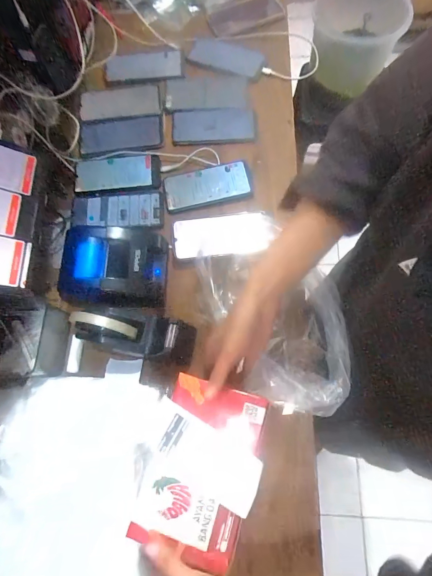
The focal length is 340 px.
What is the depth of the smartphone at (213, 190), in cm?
61.5
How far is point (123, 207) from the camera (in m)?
0.596
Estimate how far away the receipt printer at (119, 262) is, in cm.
53.0
